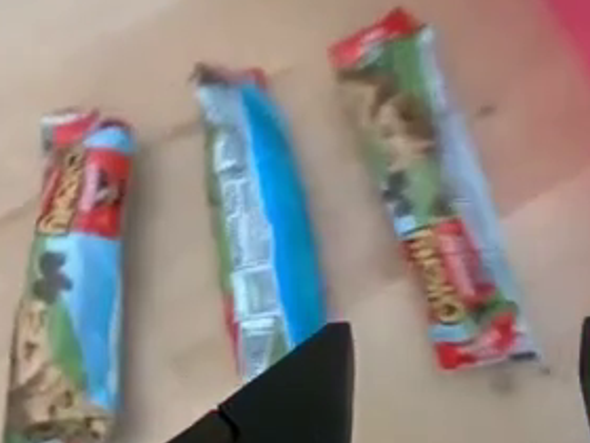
From the camera, how far is the spot at (374, 330)? [centimeters] Digits only.
Answer: 23.5
From the camera, how far is the spot at (28, 131)? [centimeters] Digits only.
Answer: 26.6
From the camera, how far is the spot at (91, 127)? [centimeters] Digits only.
Answer: 24.9
From the camera, how far is the spot at (496, 148)? [centimeters] Digits only.
Answer: 24.7
